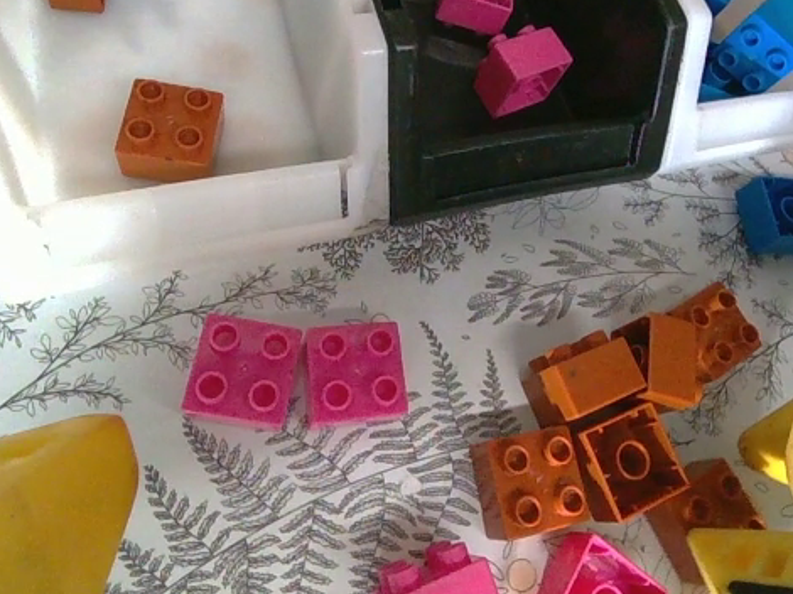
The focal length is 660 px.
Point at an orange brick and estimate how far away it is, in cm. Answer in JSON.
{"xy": [530, 486], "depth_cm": 21.8}
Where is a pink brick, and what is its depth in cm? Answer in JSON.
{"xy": [242, 378], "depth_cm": 20.8}
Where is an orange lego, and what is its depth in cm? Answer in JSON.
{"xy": [169, 132], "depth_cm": 23.2}
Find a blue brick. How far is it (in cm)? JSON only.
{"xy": [792, 216], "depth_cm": 30.9}
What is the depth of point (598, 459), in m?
0.231
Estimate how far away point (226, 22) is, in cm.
28.1
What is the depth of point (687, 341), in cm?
24.5
